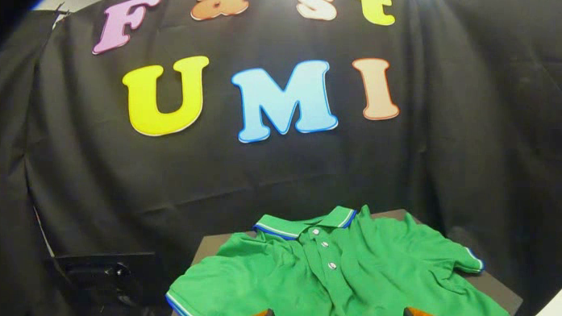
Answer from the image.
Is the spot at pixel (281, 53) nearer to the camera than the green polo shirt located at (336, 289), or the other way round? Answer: The green polo shirt located at (336, 289)
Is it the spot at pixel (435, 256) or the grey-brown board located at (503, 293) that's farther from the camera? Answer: The spot at pixel (435, 256)
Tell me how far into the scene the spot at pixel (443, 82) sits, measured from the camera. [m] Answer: 0.923 m
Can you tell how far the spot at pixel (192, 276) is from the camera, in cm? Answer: 29.9 cm
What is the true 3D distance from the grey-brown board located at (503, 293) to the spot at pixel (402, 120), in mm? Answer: 926 mm
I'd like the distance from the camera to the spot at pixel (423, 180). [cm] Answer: 100.1 cm
